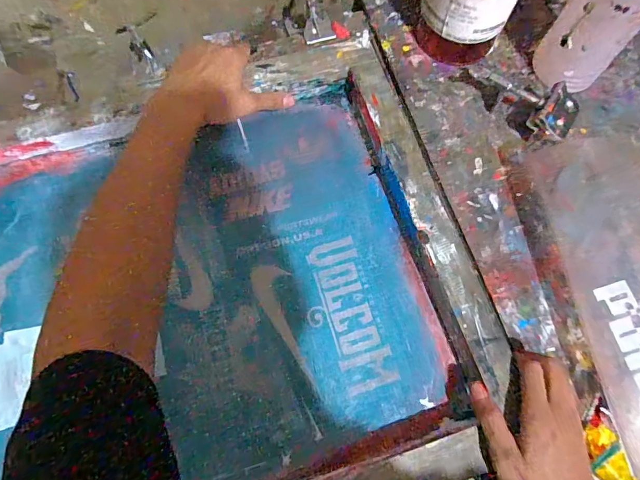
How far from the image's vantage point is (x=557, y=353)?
1.384 feet

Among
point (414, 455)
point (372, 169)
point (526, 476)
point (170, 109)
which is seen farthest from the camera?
point (372, 169)

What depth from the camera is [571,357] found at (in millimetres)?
421

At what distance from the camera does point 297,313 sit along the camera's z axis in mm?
441

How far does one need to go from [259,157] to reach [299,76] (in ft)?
0.351

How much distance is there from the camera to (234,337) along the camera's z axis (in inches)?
17.05

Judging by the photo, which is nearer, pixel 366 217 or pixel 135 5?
pixel 366 217

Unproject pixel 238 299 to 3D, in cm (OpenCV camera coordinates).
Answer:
(-8.3, 6.2, 44.5)

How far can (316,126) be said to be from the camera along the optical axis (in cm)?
51.0

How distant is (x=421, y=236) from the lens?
0.420 meters

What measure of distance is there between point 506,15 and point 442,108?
12.4 centimetres

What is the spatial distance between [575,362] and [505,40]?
0.411 metres

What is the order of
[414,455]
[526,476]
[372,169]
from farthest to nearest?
[372,169] → [414,455] → [526,476]

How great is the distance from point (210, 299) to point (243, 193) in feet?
0.397

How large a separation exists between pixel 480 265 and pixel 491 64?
0.265 metres

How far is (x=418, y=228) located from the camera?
423mm

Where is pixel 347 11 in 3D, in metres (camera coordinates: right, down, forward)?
(0.040, -0.319, 0.568)

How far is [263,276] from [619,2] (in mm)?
453

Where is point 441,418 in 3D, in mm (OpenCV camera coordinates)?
(120, 173, 407)

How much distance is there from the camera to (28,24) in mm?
517

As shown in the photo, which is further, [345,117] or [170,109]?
[345,117]

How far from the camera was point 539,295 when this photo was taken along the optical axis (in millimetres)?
441
